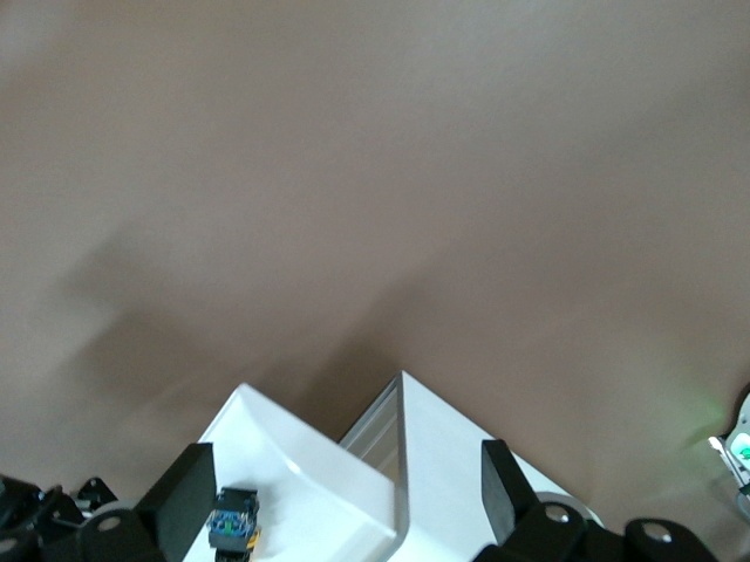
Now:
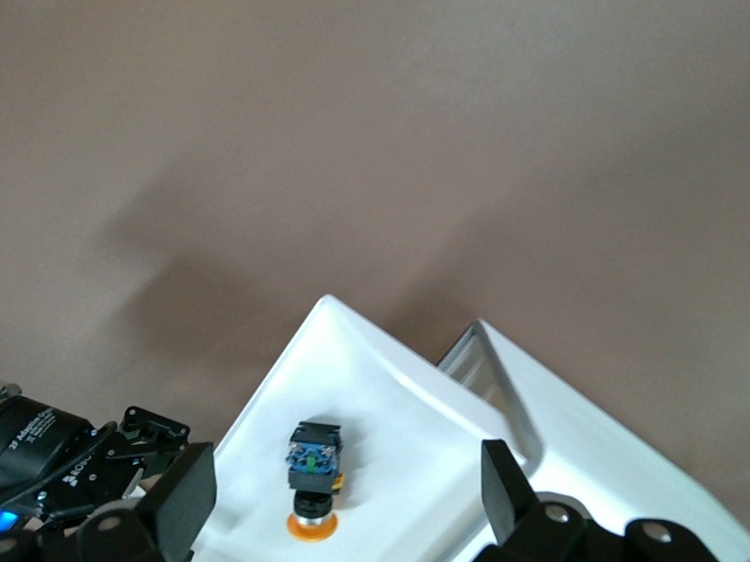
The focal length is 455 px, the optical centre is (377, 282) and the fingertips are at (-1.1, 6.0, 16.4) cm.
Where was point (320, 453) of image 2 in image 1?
[235, 518]
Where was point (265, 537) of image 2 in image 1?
out of view
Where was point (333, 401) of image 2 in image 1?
[251, 469]
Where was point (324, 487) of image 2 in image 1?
[240, 547]
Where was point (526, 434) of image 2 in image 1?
[402, 509]
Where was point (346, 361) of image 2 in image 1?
[258, 440]
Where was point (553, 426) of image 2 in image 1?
[431, 495]
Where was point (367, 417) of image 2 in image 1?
[279, 483]
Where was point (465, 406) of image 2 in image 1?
[350, 487]
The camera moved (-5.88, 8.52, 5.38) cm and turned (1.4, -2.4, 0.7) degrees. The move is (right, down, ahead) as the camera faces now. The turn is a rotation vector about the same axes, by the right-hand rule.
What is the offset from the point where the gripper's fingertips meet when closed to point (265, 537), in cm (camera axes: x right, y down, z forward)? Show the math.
Match in image 1: out of view, so can't triangulate
Depth ~ 36.5 cm
Right of the camera ~ -9.1 cm
Down from the camera ~ 20.7 cm
Offset = (right, down, depth) - fingertips = (-9.1, 20.7, 36.5) - (-1.1, 6.0, 16.4) = (-8.0, 14.7, 20.1) cm
Would closing now pinch that exact spot? no
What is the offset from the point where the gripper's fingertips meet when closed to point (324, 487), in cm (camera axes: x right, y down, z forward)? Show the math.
Match in image 1: (240, 547)
Lens distortion: small
With the camera's turn undone = (240, 547) rotated by (-1.4, 2.4, -0.7) degrees = (262, 560)
Disparity in y = 560 - 487 = 73 px
Pixels from centre = 560 - 282 = 278 px
Depth = (focal length * move down - pixels from centre * move ahead) / disparity = (455 * 8.52 - 278 * 5.38) / 73 = (3876.6 - 1495.64) / 73 = 2380.96 / 73 = 32.6 cm
Right of the camera ~ -3.9 cm
Down from the camera ~ 14.8 cm
Offset = (right, down, depth) - fingertips = (-3.9, 14.8, 32.6) - (-1.1, 6.0, 16.4) = (-2.8, 8.8, 16.2) cm
Would closing now pinch that exact spot? no
